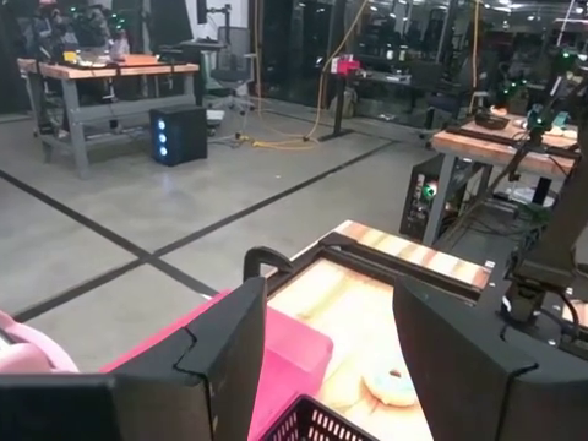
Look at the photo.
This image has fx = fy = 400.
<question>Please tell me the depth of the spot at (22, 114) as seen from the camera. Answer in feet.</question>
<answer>15.1 ft</answer>
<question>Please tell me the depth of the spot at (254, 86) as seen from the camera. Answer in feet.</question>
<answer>18.0 ft</answer>
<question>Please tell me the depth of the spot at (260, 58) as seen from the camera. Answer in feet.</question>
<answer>17.6 ft</answer>
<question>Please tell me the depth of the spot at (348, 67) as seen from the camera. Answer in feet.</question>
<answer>14.1 ft</answer>
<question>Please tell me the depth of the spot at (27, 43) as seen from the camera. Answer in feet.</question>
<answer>10.9 ft</answer>
